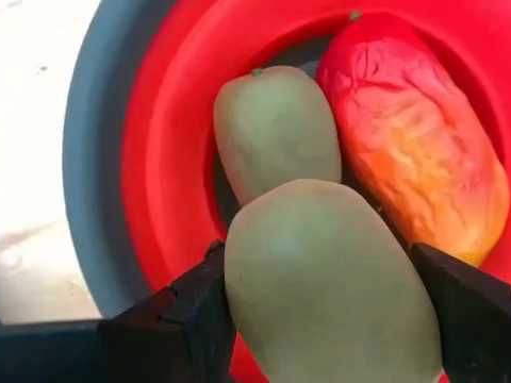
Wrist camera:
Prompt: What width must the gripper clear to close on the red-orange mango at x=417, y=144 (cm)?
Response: 5.3 cm

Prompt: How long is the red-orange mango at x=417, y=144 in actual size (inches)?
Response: 4.3 in

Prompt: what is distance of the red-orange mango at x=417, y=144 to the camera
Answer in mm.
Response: 133 mm

